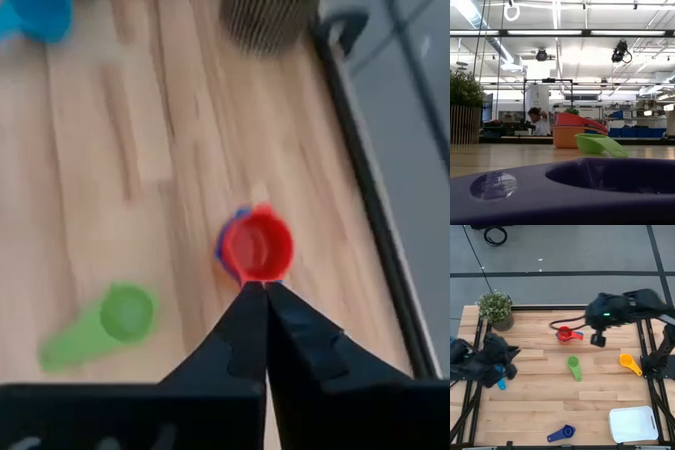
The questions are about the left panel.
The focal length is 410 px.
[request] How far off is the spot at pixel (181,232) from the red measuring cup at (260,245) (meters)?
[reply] around 0.100 meters
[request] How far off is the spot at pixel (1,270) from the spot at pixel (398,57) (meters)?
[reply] around 2.008 meters
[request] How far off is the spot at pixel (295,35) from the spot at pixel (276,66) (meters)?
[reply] around 0.050 meters
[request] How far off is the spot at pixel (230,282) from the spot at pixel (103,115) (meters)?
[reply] around 0.269 meters
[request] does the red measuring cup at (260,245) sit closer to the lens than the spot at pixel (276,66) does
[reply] yes
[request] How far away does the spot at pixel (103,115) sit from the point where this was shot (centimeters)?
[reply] around 52.2 centimeters
